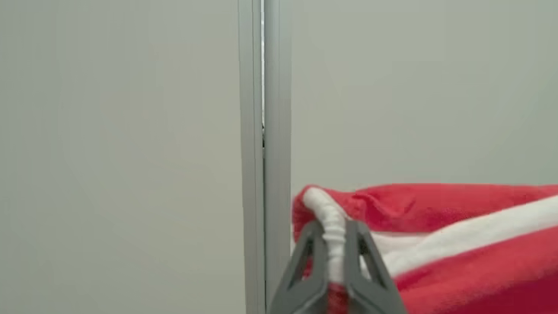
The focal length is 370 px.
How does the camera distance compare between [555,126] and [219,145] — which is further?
[555,126]

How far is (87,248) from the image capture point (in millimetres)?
490

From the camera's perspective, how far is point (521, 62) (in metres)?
0.705

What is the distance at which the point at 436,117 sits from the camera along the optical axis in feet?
2.159

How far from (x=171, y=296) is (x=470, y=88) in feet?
2.032

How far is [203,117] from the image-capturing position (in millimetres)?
528

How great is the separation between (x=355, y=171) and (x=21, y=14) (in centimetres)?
45.9

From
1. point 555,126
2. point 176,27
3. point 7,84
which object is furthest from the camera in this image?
point 555,126

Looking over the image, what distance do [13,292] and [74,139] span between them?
0.628 feet

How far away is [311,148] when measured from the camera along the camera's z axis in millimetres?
588

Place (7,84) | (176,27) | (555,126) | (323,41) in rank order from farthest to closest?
(555,126) > (323,41) > (176,27) > (7,84)

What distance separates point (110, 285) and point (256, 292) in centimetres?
20.2

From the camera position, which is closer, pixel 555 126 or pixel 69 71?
pixel 69 71

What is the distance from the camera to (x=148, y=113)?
1.654 ft

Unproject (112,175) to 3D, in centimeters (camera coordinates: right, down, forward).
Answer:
(-20.0, 2.4, 49.5)

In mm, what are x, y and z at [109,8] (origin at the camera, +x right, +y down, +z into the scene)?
(-188, -166, 479)

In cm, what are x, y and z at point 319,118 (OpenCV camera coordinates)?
(6.4, -5.9, 58.6)

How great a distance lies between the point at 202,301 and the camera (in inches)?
21.58

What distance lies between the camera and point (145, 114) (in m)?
0.502

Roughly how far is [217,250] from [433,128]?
0.427 metres

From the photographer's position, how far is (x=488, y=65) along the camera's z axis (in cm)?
68.1

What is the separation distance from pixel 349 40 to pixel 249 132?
0.686ft
